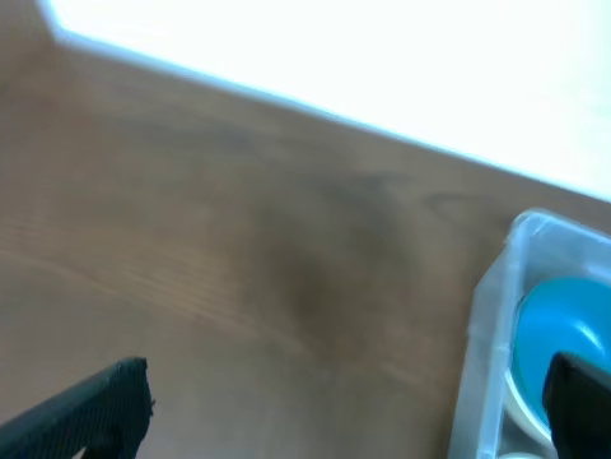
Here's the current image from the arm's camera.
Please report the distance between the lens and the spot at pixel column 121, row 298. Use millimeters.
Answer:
Looks like 457mm.
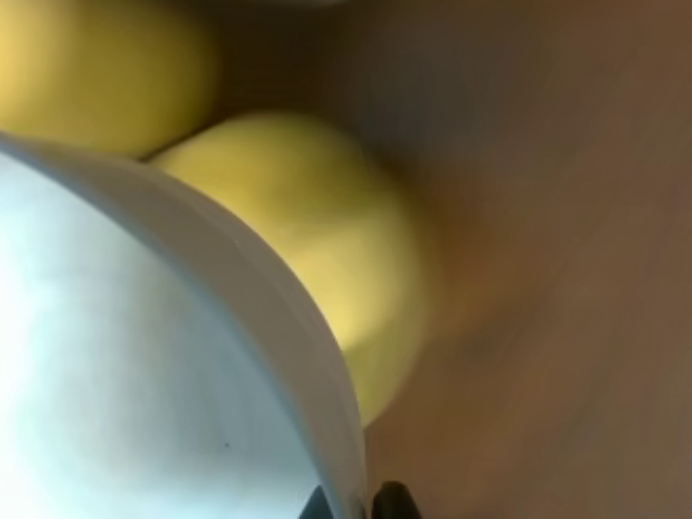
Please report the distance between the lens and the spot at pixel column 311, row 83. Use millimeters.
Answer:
Looks like 274mm.
